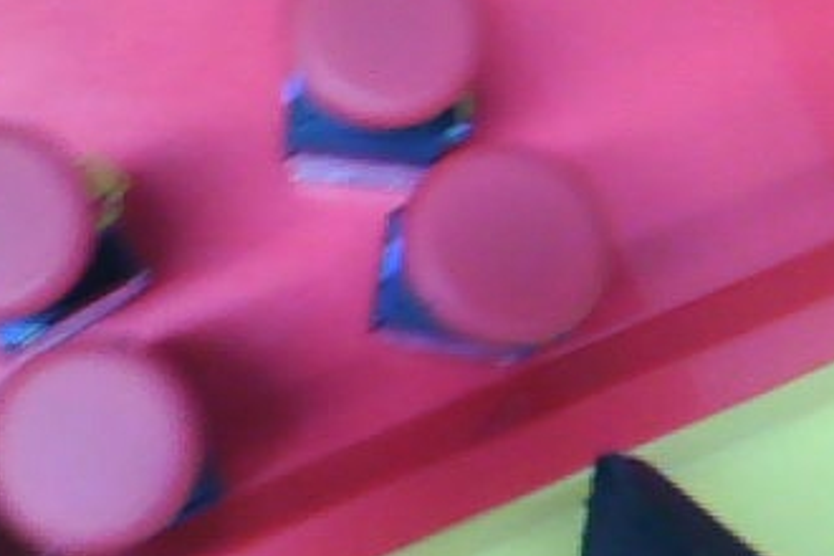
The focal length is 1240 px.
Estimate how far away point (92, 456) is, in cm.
21.9
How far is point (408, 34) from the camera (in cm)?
23.6
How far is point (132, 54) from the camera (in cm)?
31.2
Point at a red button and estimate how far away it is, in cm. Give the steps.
Position in the image: (94, 430)
Endpoints: (90, 344), (90, 552)
Apparent span = 552 - 344 = 208 px
Actual span: about 3.6 cm
Depth = focal length * actual span / apparent span = 1240 * 3.6 / 208 = 21.5 cm
